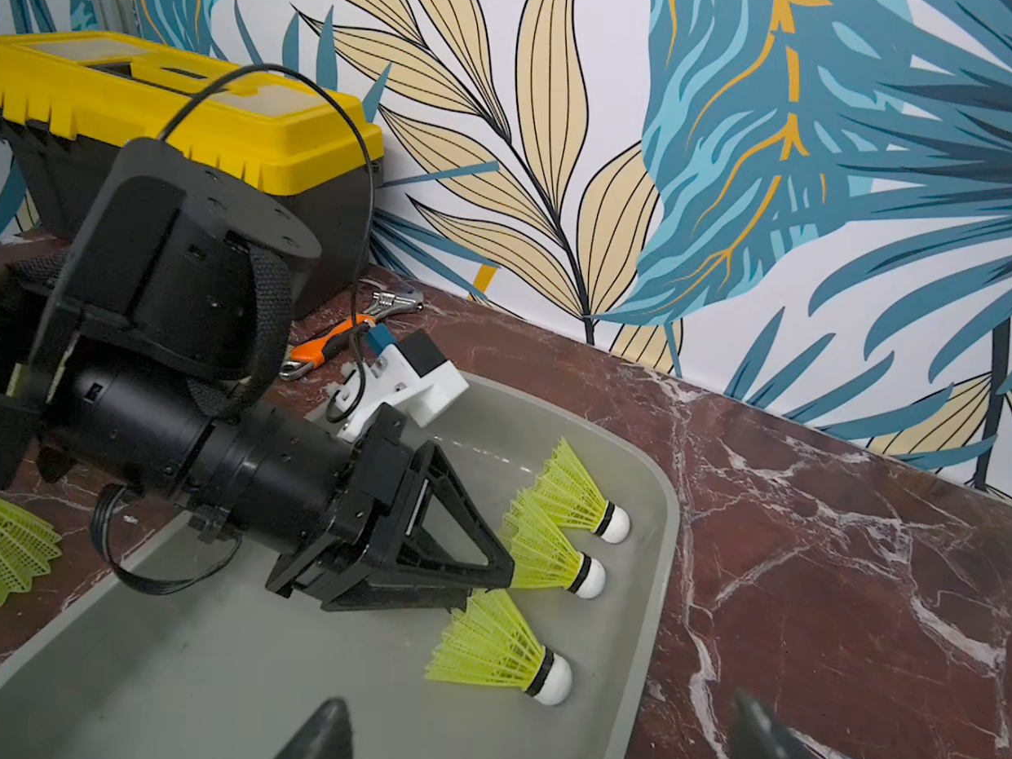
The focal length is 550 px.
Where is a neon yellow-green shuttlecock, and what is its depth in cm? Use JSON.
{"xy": [570, 497], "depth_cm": 39.4}
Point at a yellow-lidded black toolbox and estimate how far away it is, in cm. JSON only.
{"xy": [75, 94], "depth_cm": 49.5}
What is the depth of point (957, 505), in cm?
52.7
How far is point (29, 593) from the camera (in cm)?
32.5
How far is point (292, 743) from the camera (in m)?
0.081
